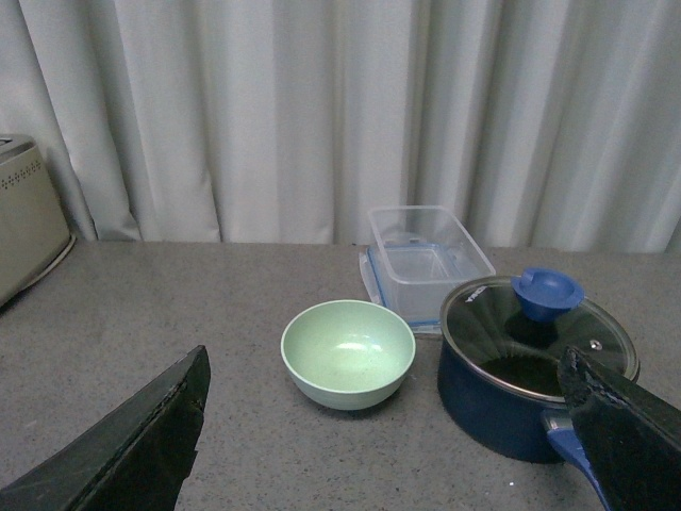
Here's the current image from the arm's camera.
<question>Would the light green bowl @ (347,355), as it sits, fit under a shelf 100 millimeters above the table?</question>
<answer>yes</answer>
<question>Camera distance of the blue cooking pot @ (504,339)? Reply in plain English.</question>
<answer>The camera is separated from the blue cooking pot @ (504,339) by 379 millimeters.</answer>
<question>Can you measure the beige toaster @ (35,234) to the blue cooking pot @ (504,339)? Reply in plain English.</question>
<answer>The distance separating the beige toaster @ (35,234) and the blue cooking pot @ (504,339) is roughly 639 millimeters.</answer>
